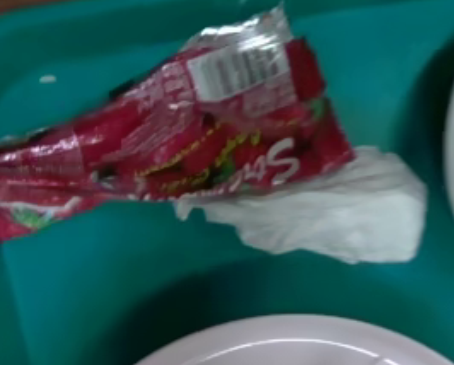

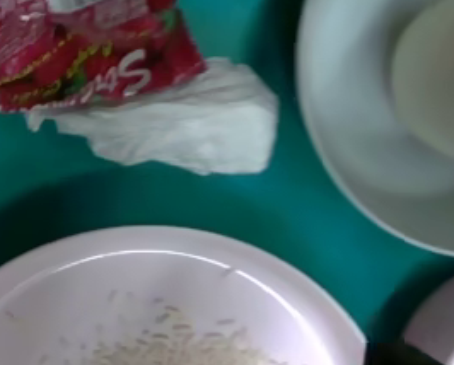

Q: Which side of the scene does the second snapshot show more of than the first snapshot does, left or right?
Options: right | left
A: right
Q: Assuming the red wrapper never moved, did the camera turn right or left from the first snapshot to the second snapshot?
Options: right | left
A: right
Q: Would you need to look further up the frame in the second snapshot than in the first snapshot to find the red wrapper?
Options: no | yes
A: yes
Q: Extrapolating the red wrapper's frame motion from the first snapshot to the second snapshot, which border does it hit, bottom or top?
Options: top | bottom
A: top
